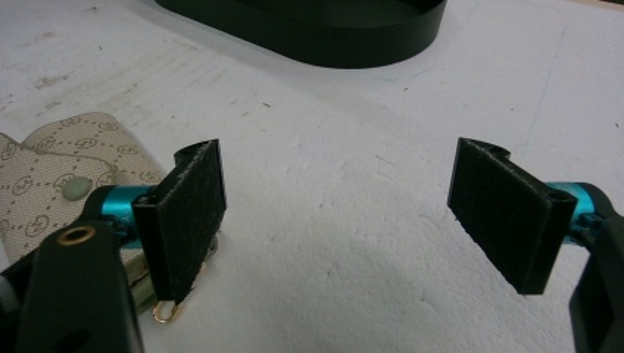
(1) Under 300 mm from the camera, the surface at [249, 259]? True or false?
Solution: True
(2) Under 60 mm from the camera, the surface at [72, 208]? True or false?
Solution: False
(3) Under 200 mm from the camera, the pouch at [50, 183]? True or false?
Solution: True
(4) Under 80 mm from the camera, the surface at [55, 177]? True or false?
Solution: False
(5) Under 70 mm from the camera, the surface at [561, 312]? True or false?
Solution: False
